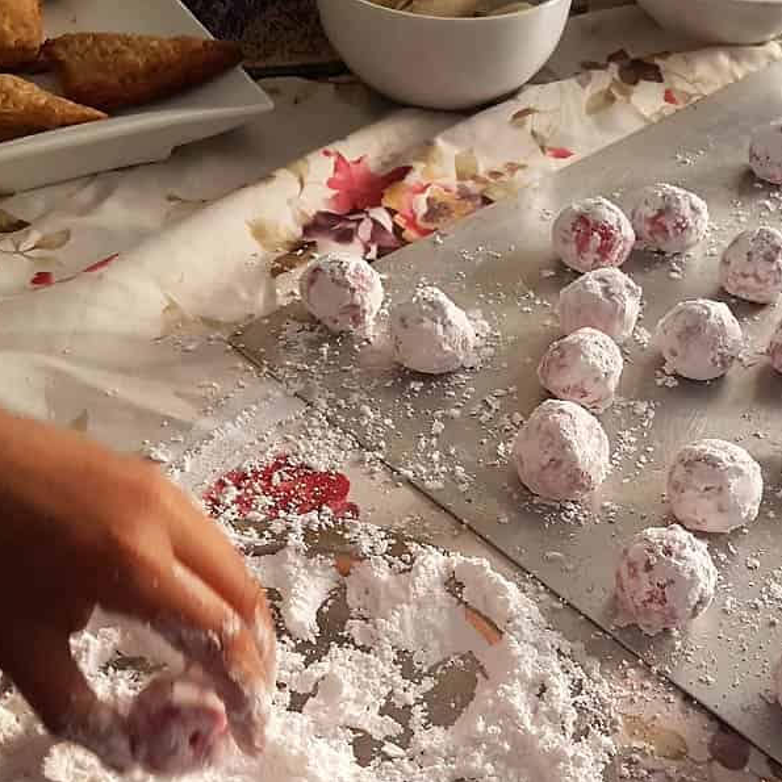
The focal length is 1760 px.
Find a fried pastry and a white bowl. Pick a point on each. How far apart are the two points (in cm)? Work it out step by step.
Fried pastry: pixel (134, 66), depth ≈ 80.2 cm
White bowl: pixel (443, 38), depth ≈ 82.8 cm
Offset across the image ≈ 14.1 cm
Depth offset = 82.8 - 80.2 = 2.6 cm
Distance = √(offset across the image² + depth offset²) = √(14.1² + 2.6²) = 14.3 cm
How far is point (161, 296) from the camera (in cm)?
75.4
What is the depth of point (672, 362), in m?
0.76
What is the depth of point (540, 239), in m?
0.82
